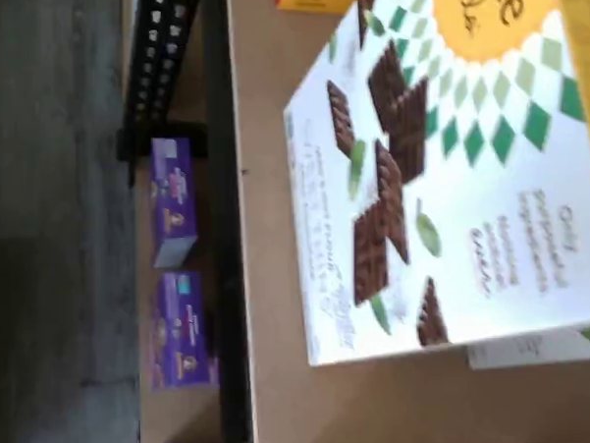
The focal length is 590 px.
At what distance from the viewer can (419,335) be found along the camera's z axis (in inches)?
7.68

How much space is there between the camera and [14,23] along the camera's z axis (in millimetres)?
1066

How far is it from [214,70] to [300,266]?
147mm

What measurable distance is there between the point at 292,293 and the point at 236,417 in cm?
7.2

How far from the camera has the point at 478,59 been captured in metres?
0.165

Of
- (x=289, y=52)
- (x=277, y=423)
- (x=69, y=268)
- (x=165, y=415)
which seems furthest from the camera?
(x=69, y=268)

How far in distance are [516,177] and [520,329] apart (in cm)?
3.8

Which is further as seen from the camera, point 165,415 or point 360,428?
point 165,415

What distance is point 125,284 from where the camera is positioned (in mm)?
993

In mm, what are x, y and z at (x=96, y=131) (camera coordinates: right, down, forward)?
(-350, -159, 1054)

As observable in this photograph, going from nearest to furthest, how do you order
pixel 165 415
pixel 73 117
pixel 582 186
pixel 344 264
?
1. pixel 582 186
2. pixel 344 264
3. pixel 165 415
4. pixel 73 117

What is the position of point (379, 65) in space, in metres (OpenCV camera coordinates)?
(0.031, -0.057, 0.219)

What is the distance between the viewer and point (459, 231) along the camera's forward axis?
0.172 meters

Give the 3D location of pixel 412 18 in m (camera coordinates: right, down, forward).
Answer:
(0.039, -0.067, 0.197)

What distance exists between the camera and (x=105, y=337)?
959 mm

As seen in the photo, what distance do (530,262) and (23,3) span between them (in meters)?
1.158

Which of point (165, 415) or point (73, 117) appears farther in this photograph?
point (73, 117)

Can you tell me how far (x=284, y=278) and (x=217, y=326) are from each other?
6.8cm

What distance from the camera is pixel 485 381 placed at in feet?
1.062

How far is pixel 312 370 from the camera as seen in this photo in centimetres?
29.7

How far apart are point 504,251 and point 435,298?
0.118 ft

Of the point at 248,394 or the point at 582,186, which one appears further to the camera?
the point at 248,394

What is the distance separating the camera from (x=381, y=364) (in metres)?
0.308
